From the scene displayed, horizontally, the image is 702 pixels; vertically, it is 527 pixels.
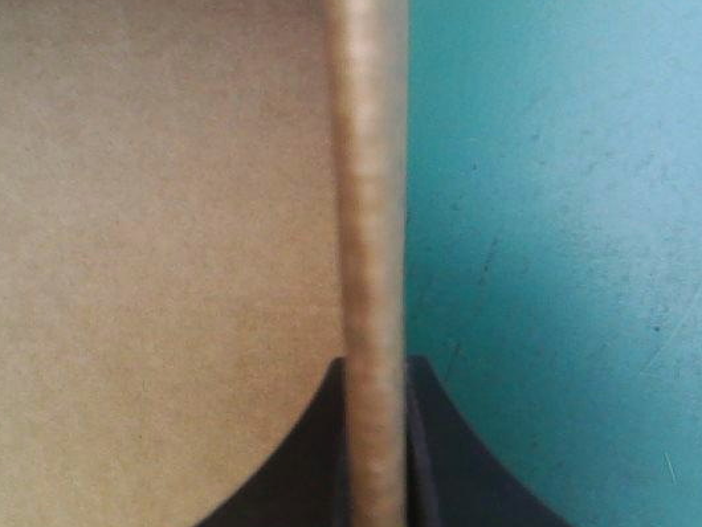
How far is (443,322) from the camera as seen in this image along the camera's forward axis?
31.9 centimetres

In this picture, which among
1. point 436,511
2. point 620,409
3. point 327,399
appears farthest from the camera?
point 620,409

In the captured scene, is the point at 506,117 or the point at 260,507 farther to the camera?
the point at 506,117

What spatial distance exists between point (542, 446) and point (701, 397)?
2.72 inches

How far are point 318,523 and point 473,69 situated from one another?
0.300 meters

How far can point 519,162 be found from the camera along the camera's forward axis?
0.317 metres

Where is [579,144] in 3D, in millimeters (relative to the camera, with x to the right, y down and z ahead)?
(109, -56, 307)

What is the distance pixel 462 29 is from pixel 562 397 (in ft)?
0.631

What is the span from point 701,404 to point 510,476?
230mm

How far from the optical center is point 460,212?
324 millimetres

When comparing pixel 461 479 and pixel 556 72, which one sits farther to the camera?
pixel 556 72

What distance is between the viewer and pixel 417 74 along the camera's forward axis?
1.134 ft

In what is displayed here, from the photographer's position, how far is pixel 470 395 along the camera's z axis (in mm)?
309

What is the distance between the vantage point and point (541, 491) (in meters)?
0.291

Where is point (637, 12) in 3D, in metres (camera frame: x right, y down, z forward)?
(0.137, -0.120, 0.306)

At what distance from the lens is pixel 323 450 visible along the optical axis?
0.088m

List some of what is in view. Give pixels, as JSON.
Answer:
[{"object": "box", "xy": [368, 211]}]

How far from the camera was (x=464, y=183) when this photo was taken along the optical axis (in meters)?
0.326
